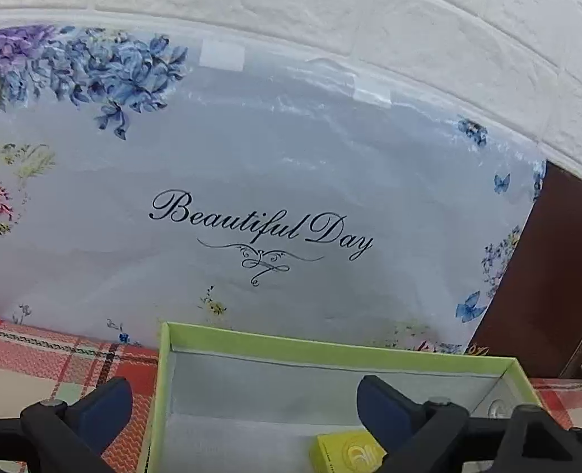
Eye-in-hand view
Out of the spot at 145,104 and the spot at 285,196, which one is the farther away?
=> The spot at 285,196
Now determine: the spot at 292,299 or the spot at 311,359, which is farther from the camera?
=> The spot at 292,299
Estimate depth: the spot at 466,380. A rough figure will do.
=> 297 millimeters
Let me check the distance from the spot at 466,380 to the spot at 306,472. A rough figure will do.
=> 145 millimeters
